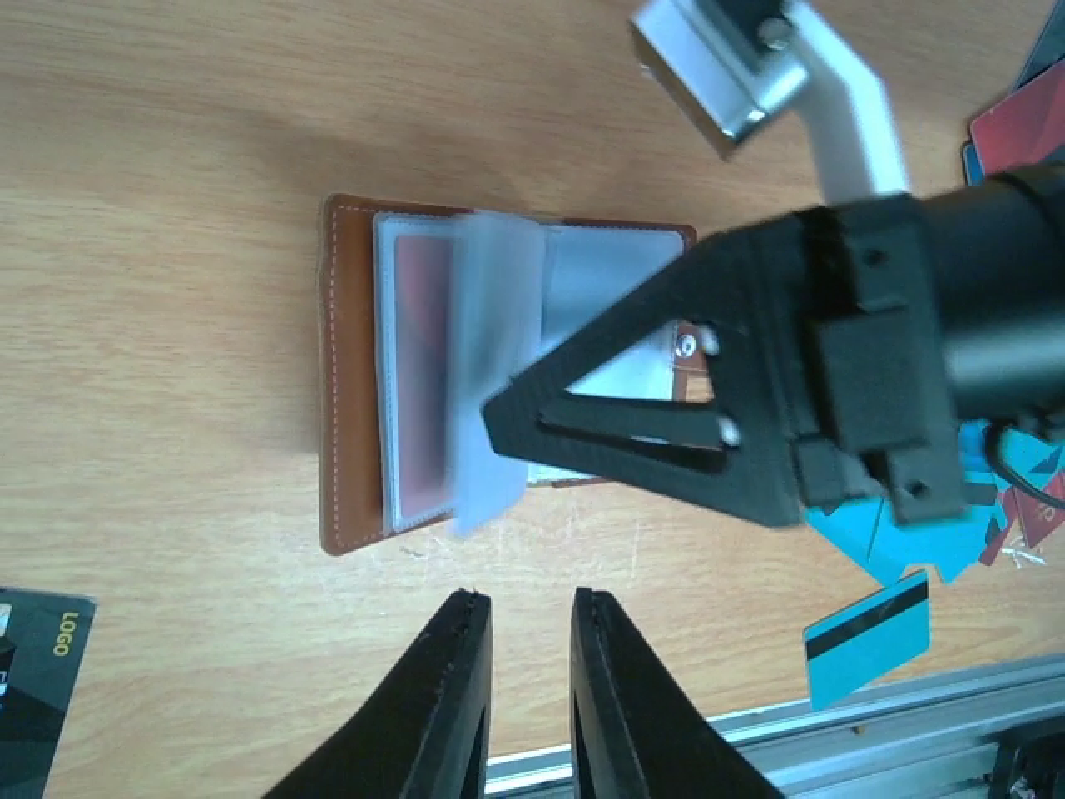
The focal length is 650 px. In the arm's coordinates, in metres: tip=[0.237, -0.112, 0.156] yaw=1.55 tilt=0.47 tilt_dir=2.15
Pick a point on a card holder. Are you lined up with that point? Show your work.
Card holder: at (360, 495)
Where the gripper would land: (395, 445)
Gap right in the picture ≈ -0.011 m
Gap up in the picture ≈ -0.014 m
Picture right, in the arm's axes = (cos(yaw), sin(yaw)) = (cos(1.55), sin(1.55)) = (0.021, 1.000)
Picture up, in the arm's axes = (-sin(yaw), cos(yaw)) = (-1.000, 0.021)
Move = gap right × picture right + gap up × picture up = -0.011 × (0.021, 1.000) + (-0.014) × (-1.000, 0.021) = (0.014, -0.011) m
New position = tip + move = (0.237, -0.112) + (0.014, -0.011) = (0.251, -0.123) m
Distance to move = √(0.014² + (-0.011)²) = 0.018 m
Lined up (within 0.02 m)? 0.018 < 0.02, so yes
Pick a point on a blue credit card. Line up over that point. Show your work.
Blue credit card: at (862, 641)
Where the gripper would land: (395, 445)
Gap right in the picture ≈ 0.252 m
Gap up in the picture ≈ -0.144 m
Picture right, in the arm's axes = (cos(yaw), sin(yaw)) = (cos(1.55), sin(1.55)) = (0.021, 1.000)
Picture up, in the arm's axes = (-sin(yaw), cos(yaw)) = (-1.000, 0.021)
Move = gap right × picture right + gap up × picture up = 0.252 × (0.021, 1.000) + (-0.144) × (-1.000, 0.021) = (0.149, 0.249) m
New position = tip + move = (0.237, -0.112) + (0.149, 0.249) = (0.386, 0.137) m
Distance to move = √(0.149² + 0.249²) = 0.290 m
Lined up already (within 0.02 m)? 0.290 ≥ 0.02, so no
